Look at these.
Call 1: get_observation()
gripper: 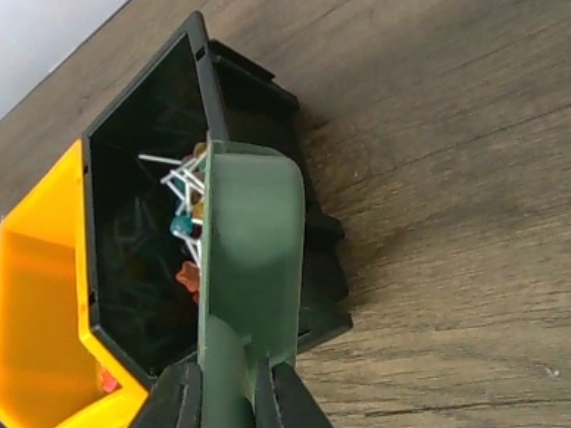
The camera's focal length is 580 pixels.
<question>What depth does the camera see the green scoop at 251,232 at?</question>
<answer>Depth: 12.5 cm.</answer>
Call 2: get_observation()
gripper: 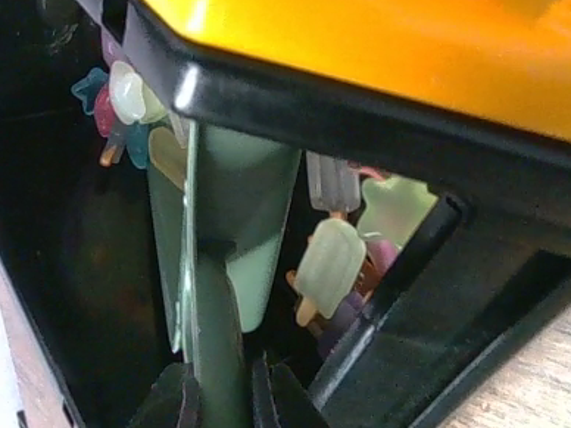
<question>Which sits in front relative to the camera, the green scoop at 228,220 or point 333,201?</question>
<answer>The green scoop at 228,220 is closest.</answer>
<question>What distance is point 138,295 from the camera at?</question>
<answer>Depth: 16.4 cm.</answer>
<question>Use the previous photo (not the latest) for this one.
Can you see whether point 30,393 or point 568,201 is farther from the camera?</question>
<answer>Point 30,393 is deeper.</answer>
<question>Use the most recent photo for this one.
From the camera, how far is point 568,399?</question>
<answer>That's 12.9 cm.</answer>
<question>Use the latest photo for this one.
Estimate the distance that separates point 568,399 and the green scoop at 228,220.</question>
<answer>I'd say 8.1 cm.</answer>
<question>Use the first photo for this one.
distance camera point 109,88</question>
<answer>53.6 cm.</answer>
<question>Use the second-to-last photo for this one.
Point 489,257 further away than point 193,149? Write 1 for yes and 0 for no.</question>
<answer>0</answer>
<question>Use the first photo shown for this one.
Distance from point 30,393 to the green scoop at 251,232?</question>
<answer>approx 31.1 cm</answer>
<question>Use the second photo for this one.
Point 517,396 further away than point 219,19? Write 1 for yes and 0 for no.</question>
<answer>1</answer>
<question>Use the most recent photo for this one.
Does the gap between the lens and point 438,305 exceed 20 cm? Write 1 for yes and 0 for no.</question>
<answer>0</answer>
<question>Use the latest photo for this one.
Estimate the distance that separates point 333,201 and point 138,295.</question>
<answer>~6.4 cm</answer>
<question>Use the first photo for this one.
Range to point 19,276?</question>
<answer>About 40.4 cm.</answer>
